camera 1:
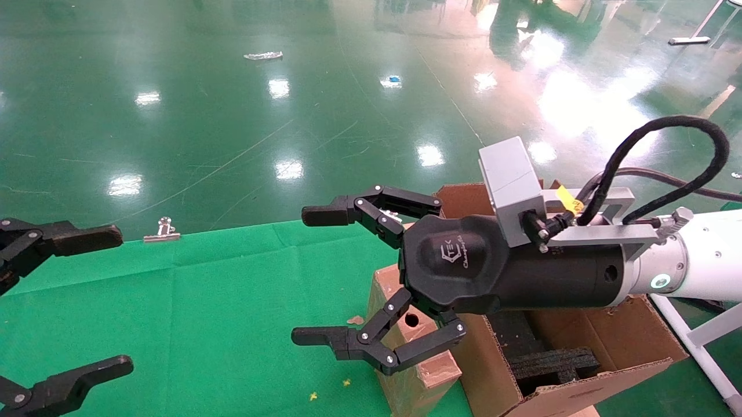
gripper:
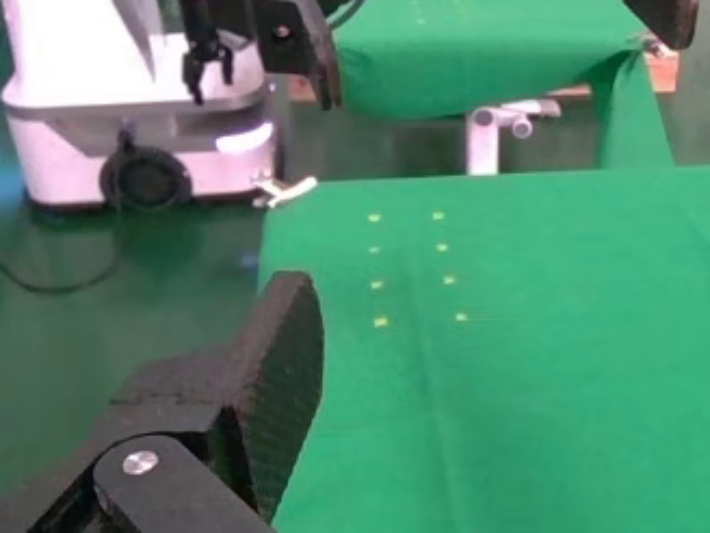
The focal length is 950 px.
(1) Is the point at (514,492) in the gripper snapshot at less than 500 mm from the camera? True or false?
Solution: False
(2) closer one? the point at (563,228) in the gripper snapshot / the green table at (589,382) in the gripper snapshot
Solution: The green table at (589,382) in the gripper snapshot
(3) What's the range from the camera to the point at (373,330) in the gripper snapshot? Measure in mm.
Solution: Approximately 913 mm
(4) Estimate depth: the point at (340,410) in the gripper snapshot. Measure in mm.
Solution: Approximately 825 mm
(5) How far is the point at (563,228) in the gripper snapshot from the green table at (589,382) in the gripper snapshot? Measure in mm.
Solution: Approximately 256 mm
